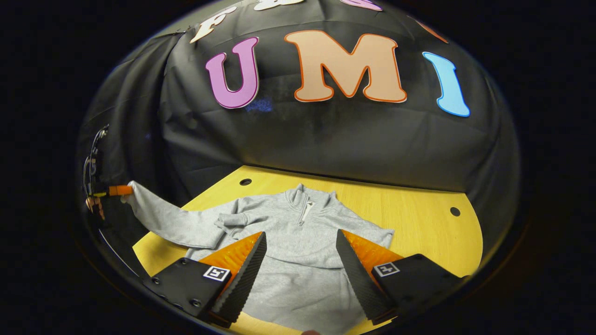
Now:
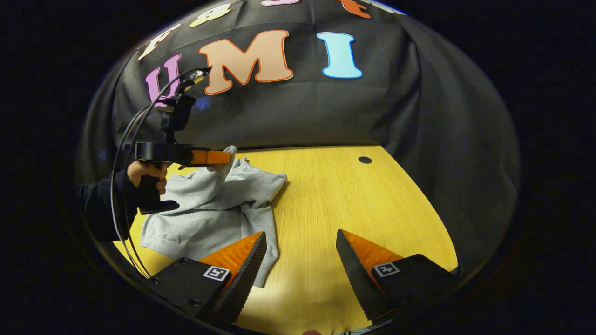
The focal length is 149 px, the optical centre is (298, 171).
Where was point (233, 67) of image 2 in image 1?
[335, 70]
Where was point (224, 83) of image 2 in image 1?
[323, 89]
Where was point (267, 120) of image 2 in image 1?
[372, 149]
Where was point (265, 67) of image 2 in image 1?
[375, 80]
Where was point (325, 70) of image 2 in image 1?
[439, 101]
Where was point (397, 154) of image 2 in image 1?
[471, 202]
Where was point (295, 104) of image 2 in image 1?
[408, 137]
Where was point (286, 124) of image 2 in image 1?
[392, 158]
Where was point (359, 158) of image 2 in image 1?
[451, 209]
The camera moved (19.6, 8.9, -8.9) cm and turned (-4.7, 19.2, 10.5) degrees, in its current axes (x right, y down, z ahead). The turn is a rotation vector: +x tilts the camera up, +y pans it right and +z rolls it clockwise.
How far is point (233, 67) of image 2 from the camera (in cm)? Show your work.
Match in image 1: (335, 70)
Lens distortion: too large to triangulate
Depth ≈ 40.6 cm
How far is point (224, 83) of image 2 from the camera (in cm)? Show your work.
Match in image 1: (323, 89)
Lens distortion: too large to triangulate
Depth ≈ 44.8 cm
